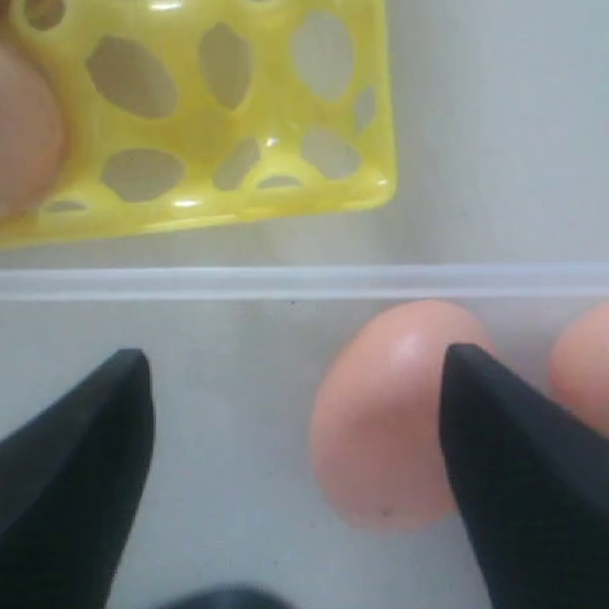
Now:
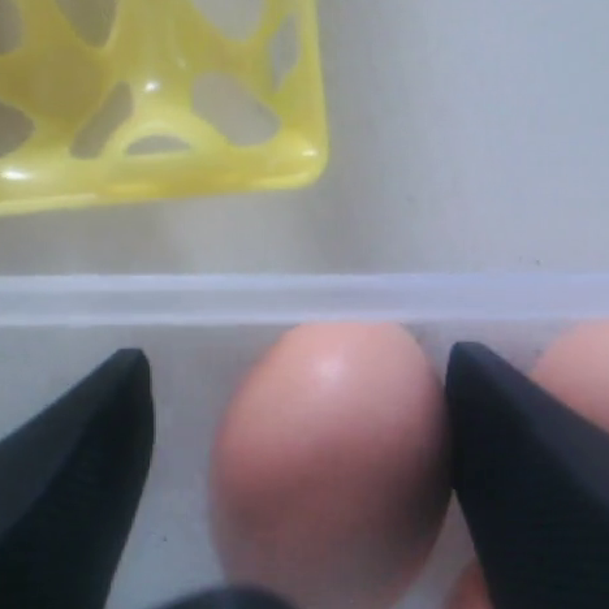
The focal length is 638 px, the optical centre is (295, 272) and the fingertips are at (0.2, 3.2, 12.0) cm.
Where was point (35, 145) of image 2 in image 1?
[188, 180]
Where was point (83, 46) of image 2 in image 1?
[220, 108]
